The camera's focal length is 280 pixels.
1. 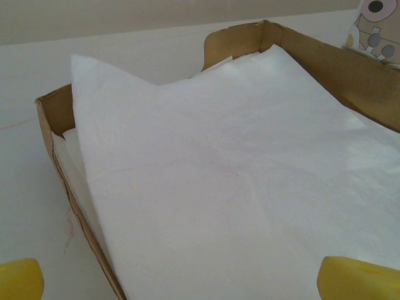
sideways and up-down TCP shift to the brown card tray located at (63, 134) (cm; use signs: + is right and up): -8.3, 0.8
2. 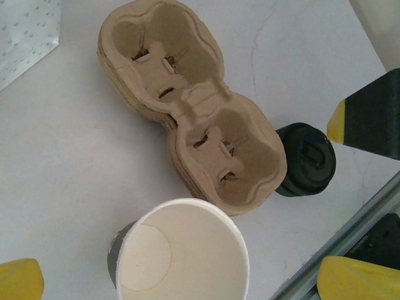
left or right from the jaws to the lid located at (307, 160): right
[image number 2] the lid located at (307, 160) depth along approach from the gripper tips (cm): 22.1
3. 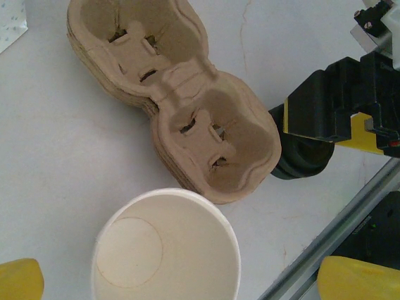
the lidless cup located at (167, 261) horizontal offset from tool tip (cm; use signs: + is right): -0.9
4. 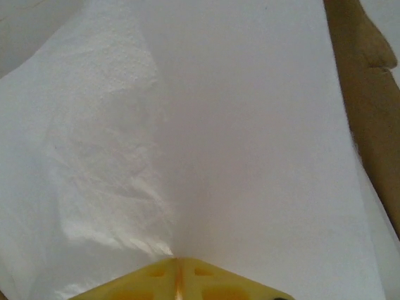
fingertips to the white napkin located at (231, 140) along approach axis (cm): 5.3
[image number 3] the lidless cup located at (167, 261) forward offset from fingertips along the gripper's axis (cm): 11.7
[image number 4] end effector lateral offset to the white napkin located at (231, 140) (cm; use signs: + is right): 2.4
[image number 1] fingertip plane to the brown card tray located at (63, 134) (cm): 12.0
